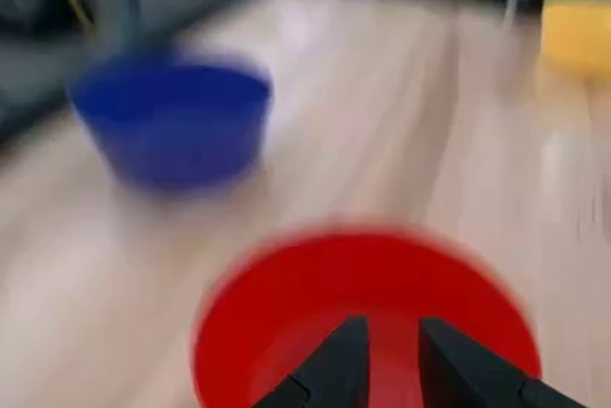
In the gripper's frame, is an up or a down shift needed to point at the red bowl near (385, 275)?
Down.
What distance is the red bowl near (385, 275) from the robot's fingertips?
Approximately 11.3 centimeters.
